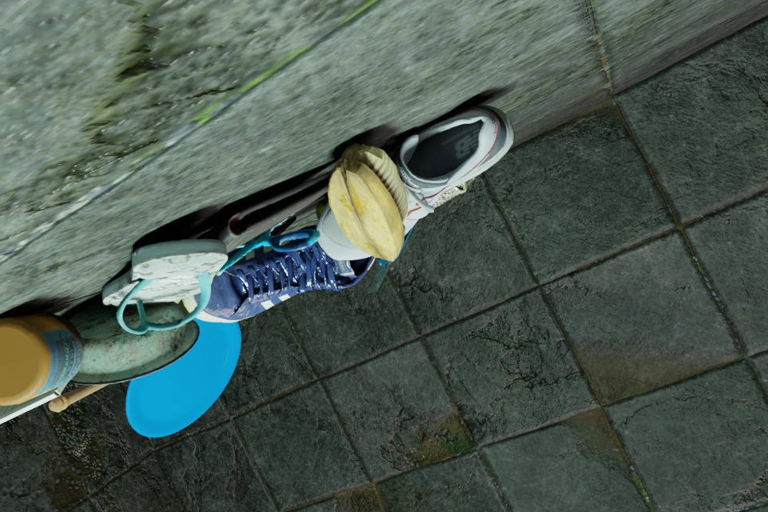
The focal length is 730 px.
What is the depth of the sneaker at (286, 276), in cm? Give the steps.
Edge pixels: (200, 314), (372, 262)
Real size parallel to the image plane: about 21.5 cm
Size in pixels = sqrt((372 - 200)^2 + (314 - 262)^2) = 180 px
Depth = focal length * real size / size in pixels = 730 * 21.5 / 180 = 87.2 cm
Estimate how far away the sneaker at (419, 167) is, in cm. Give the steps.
Edge pixels: (321, 245), (506, 114)
Real size parallel to the image plane: about 22.8 cm
Size in pixels = sqrt((506 - 321)^2 + (245 - 114)^2) = 227 px
Depth = focal length * real size / size in pixels = 730 * 22.8 / 227 = 73.3 cm
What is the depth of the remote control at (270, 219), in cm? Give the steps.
Edge pixels: (223, 243), (324, 188)
Real size parallel to the image plane: about 12.8 cm
Size in pixels = sqrt((324 - 223)^2 + (243 - 188)^2) = 115 px
Depth = focal length * real size / size in pixels = 730 * 12.8 / 115 = 81.3 cm
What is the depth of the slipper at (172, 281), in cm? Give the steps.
Edge pixels: (103, 302), (225, 247)
Real size parallel to the image plane: about 11.9 cm
Size in pixels = sqrt((225 - 103)^2 + (302 - 247)^2) = 134 px
Depth = focal length * real size / size in pixels = 730 * 11.9 / 134 = 64.8 cm
